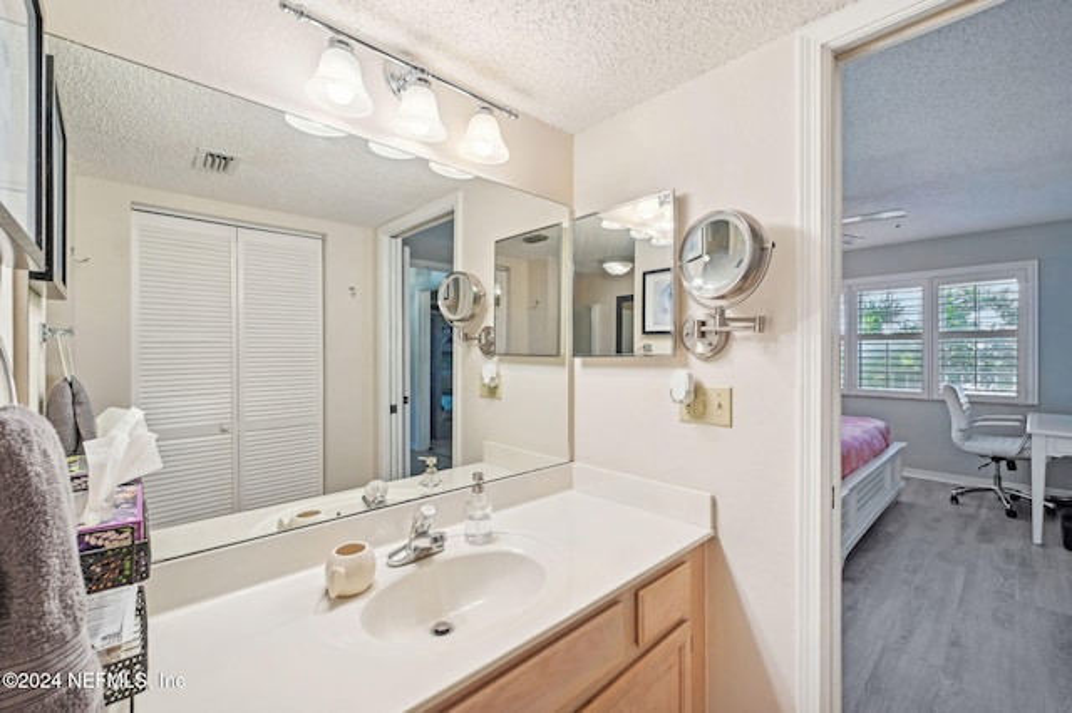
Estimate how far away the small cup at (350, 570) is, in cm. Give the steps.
Edges: (350, 541), (350, 597)
True size: about 12.2 cm
Apparent size = 597 - 541 = 56 px
Focal length: about 470 px
Depth = focal length * true size / apparent size = 470 * 12.2 / 56 = 102.4 cm
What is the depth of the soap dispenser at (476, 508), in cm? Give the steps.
Edges: (478, 471), (478, 545)
True size: about 21.2 cm
Apparent size = 545 - 471 = 74 px
Depth = focal length * true size / apparent size = 470 * 21.2 / 74 = 134.6 cm
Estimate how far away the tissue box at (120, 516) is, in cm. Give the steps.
Edges: (77, 531), (147, 520)
True size: about 9.2 cm
Apparent size = sqrt((147 - 77)^2 + (531 - 520)^2) = 71 px
Depth = focal length * true size / apparent size = 470 * 9.2 / 71 = 60.9 cm
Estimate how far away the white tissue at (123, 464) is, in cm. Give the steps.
Edges: (110, 407), (104, 518)
True size: about 17.0 cm
Apparent size = sqrt((110 - 104)^2 + (518 - 407)^2) = 111 px
Depth = focal length * true size / apparent size = 470 * 17.0 / 111 = 72.0 cm
